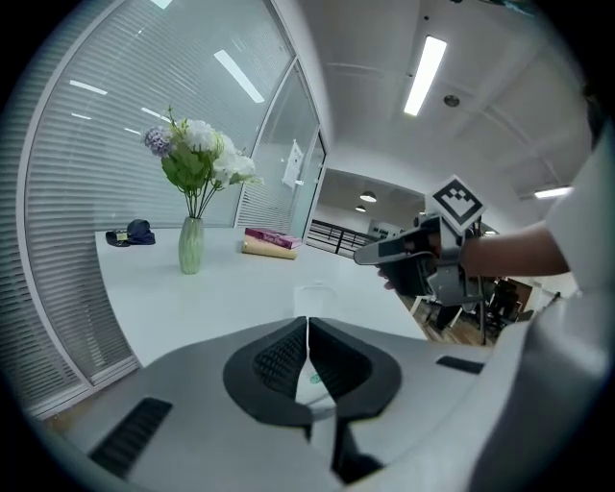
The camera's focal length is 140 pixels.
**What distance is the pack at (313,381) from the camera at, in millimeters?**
Close to 113 millimeters.

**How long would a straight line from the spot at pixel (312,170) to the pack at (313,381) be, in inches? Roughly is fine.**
Close to 106 inches.

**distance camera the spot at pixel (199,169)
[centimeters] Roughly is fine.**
Depth: 20 centimeters.

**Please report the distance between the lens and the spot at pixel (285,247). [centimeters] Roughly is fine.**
59 centimeters, roughly.

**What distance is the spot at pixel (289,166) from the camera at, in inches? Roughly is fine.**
About 58 inches from the camera.

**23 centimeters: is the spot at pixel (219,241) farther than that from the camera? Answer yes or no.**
yes

